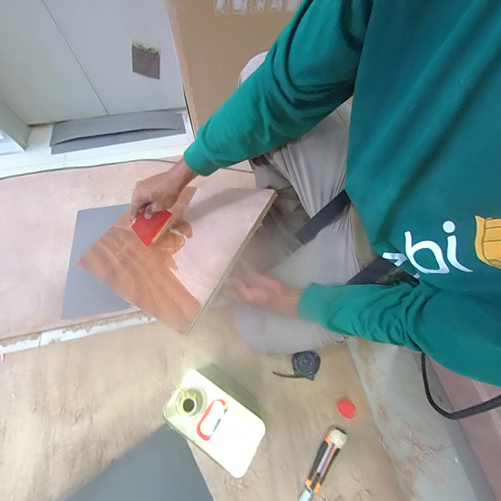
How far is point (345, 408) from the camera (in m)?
0.588
